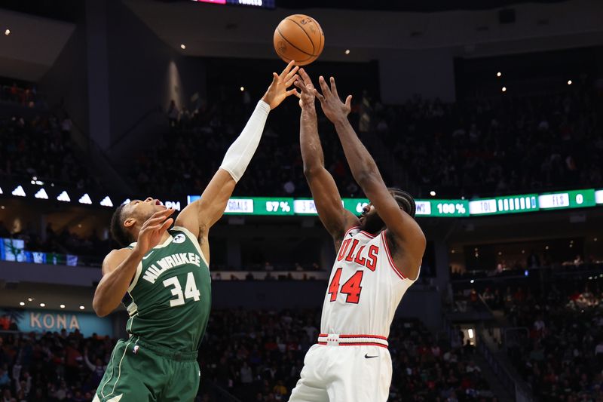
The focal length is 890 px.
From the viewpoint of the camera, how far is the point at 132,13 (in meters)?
32.9

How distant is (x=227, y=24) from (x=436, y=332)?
46.6 ft

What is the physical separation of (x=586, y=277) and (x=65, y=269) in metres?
17.3

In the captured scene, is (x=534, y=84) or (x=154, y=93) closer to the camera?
(x=154, y=93)

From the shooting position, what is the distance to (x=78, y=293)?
26.5 metres

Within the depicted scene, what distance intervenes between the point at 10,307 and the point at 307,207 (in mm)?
10120

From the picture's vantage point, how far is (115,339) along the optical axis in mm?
26172

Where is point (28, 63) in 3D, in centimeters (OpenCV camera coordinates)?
(-992, -498, 3228)

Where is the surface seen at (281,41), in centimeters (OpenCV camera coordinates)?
(-18, -142, 792)

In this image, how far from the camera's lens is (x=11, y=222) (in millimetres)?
27750

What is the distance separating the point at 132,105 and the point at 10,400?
17071mm

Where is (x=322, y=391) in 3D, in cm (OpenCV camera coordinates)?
(14, 125, 583)

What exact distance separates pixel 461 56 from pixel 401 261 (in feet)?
112

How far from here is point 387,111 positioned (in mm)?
35750

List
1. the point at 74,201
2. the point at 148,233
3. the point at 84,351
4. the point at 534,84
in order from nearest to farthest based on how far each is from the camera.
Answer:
the point at 148,233, the point at 84,351, the point at 74,201, the point at 534,84

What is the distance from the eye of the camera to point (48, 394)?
19.0 m

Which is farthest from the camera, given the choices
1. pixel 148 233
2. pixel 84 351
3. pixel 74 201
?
pixel 74 201

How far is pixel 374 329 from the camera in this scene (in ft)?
19.3

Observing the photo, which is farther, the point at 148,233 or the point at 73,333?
the point at 73,333

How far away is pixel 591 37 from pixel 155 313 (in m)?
35.0

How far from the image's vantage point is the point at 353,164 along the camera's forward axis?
604cm

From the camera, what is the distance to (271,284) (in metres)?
30.8

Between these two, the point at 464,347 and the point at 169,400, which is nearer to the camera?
the point at 169,400
